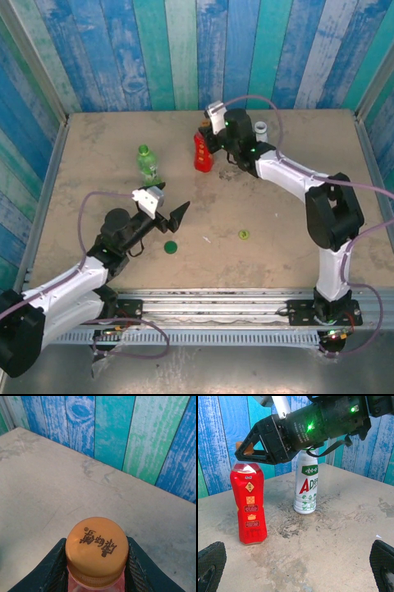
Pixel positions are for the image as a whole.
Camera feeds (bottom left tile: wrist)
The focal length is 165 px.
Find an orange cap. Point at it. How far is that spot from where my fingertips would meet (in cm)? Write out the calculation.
Where the fingertips would meet: at (96, 546), depth ~ 9.6 cm
Orange cap: at (97, 547), depth ~ 7.3 cm
Ahead = object depth - fingertip depth = 7.3 - 9.6 = -2.3 cm
Right of the fingertips ~ 0.0 cm
Down from the fingertips ~ -0.7 cm
Straight-line distance = sqrt(ahead**2 + right**2 + down**2) = sqrt((-2.3)**2 + 0.0**2 + (-0.7)**2) = 2.4 cm
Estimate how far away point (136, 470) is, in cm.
42.0
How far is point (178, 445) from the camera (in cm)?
32.2
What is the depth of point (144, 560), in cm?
6.5
